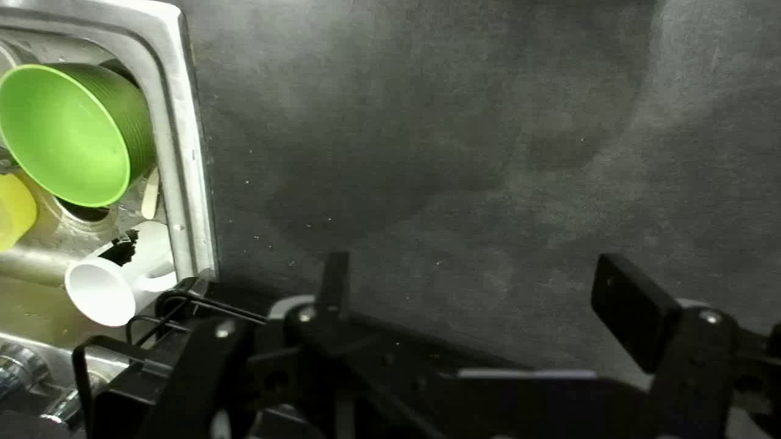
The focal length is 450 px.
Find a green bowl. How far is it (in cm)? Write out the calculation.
Pixel: (74, 113)
Edge pixels: (77, 64), (77, 204)
Span in pixels = 204 - 64 = 140 px
True span ≈ 12.2 cm
Depth = focal length × true span / span in pixels = 450 × 12.2 / 140 = 39.2 cm
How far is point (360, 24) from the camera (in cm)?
29.6
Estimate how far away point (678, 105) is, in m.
0.278
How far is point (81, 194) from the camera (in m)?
0.397
